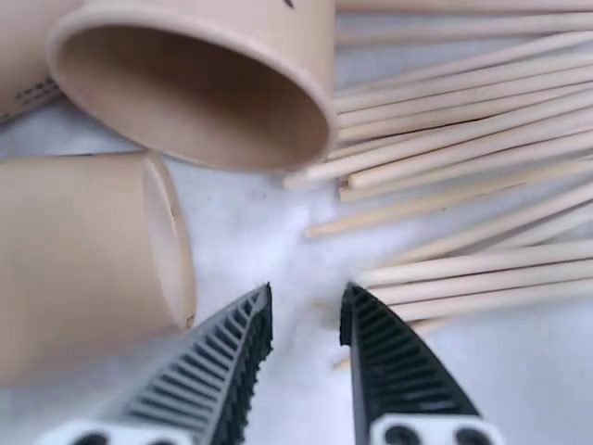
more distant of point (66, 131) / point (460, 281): point (66, 131)
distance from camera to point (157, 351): 14 centimeters
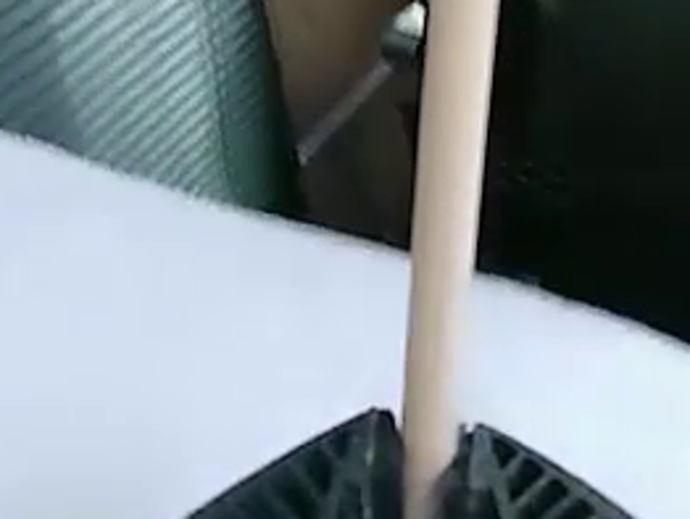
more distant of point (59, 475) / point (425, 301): point (59, 475)
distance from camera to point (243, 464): 40 centimeters
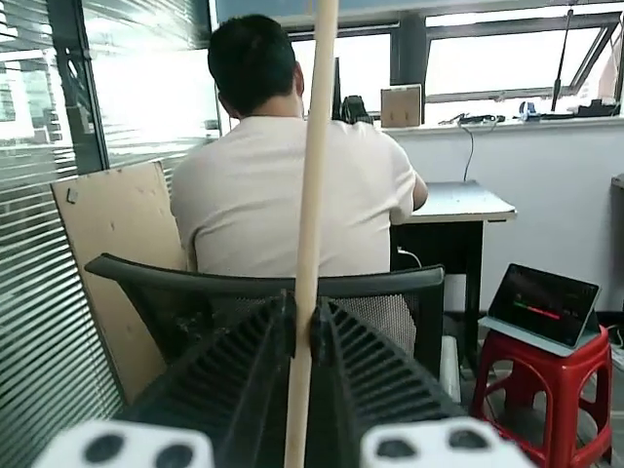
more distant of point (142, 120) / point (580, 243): point (580, 243)
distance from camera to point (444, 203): 149 centimeters
